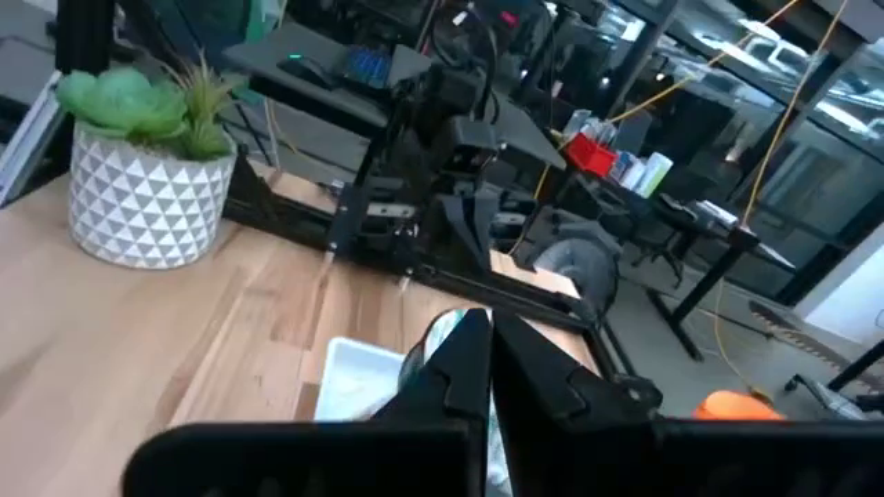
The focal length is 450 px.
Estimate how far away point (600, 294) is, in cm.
224.1
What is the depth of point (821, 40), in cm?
359.8
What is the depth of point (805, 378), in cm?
325.5
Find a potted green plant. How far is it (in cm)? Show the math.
Pixel: (155, 151)
Edges: (146, 77), (164, 268)
Size in pixels = √((164 - 146)² + (268 - 77)²) = 192 px
Physical size ≈ 18.5 cm
Depth = focal length · physical size / size in pixels = 450 · 18.5 / 192 = 43.4 cm
